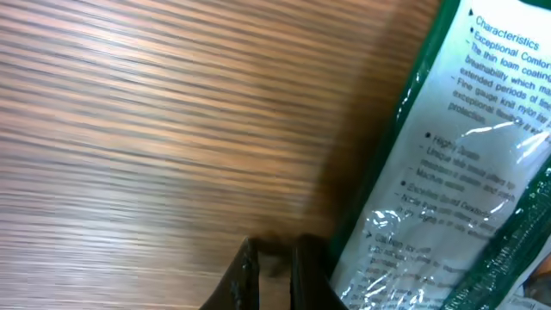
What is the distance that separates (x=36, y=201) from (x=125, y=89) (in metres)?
0.045

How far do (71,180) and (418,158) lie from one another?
0.113m

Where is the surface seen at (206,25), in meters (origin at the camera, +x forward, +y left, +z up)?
(0.078, 0.020, 0.036)

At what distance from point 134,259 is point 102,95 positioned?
5.5 cm

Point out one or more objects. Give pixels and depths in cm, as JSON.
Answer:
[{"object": "packet", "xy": [448, 172], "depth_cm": 9.8}]

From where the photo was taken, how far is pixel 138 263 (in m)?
0.095

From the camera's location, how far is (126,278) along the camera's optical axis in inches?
3.79

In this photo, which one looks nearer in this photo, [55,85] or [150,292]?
[55,85]

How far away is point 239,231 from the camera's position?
3.80 inches

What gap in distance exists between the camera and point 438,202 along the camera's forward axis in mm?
100

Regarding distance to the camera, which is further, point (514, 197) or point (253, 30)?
point (514, 197)

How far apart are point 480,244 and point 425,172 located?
0.040 m

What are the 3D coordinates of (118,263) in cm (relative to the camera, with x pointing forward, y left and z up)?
(9.4, 5.4, -3.6)

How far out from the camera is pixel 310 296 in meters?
0.061

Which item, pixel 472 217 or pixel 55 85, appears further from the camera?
pixel 472 217

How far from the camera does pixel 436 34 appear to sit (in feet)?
0.282

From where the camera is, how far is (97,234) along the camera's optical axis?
9.0 centimetres

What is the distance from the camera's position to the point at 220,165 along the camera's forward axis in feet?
0.293
